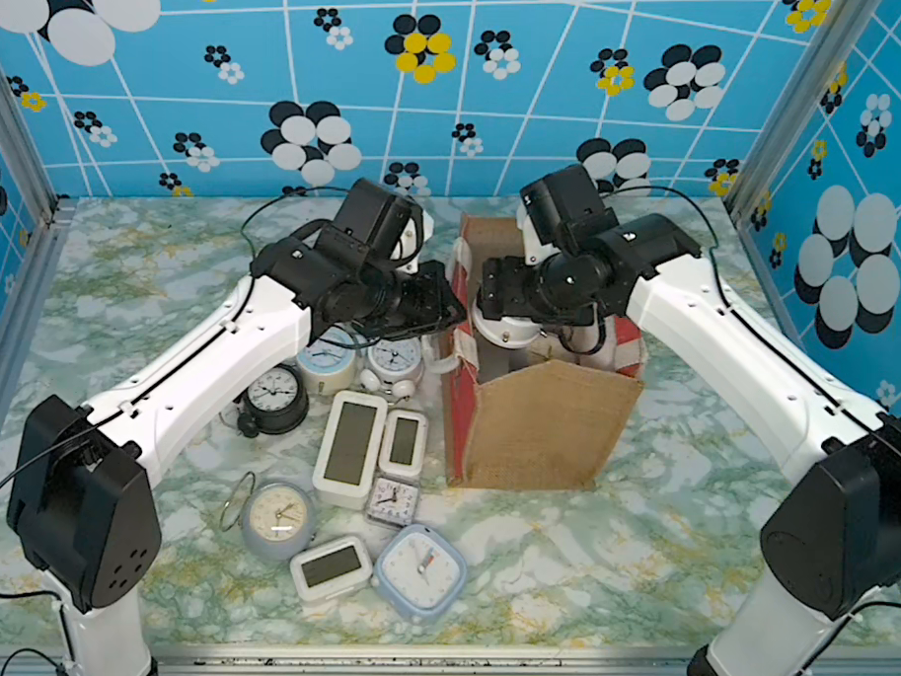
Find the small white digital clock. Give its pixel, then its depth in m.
(403, 453), 0.916 m
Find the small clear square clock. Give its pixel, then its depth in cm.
(391, 501), 88.1 cm
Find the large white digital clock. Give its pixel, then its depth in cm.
(346, 469), 89.1 cm
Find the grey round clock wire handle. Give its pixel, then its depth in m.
(275, 517), 0.847 m
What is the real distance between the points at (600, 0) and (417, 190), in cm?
42.0
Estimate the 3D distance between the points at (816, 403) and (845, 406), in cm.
1.7
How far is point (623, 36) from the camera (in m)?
1.03
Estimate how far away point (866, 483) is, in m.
0.44
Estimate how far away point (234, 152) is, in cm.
119.7
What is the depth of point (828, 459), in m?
0.46
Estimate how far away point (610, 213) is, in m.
0.66
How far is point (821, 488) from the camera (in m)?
0.45
